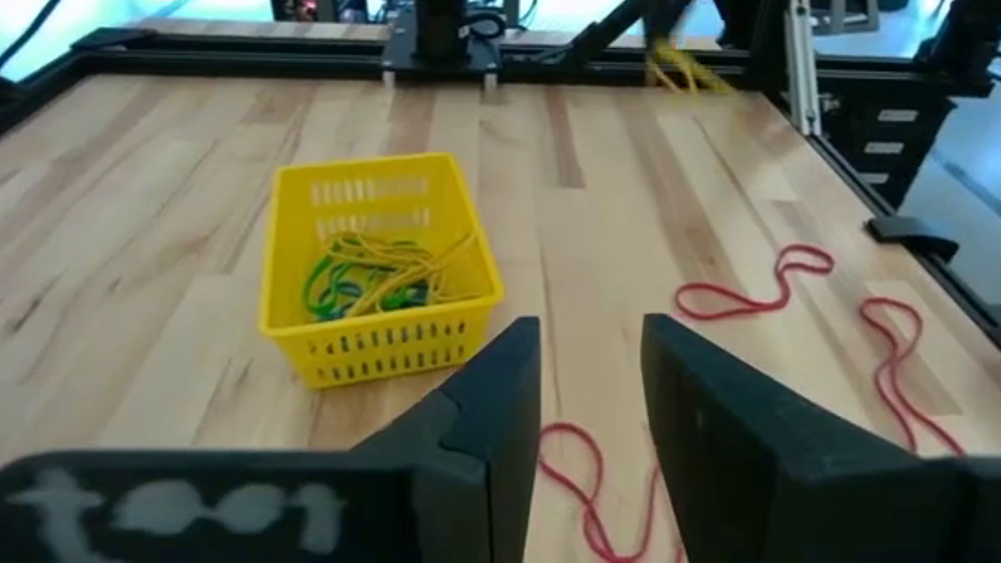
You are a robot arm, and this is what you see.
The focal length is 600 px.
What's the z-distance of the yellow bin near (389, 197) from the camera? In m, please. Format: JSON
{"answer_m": 0.400}
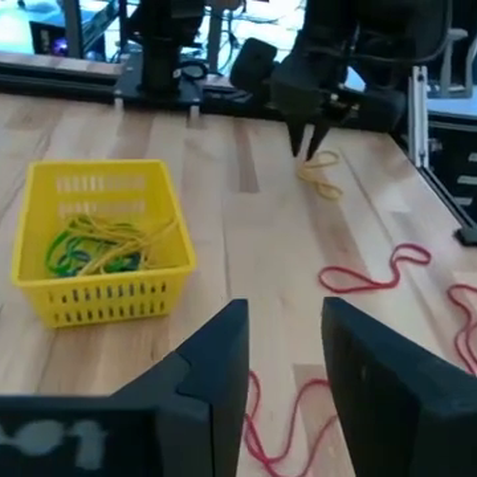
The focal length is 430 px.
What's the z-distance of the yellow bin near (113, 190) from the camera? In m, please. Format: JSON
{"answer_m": 0.389}
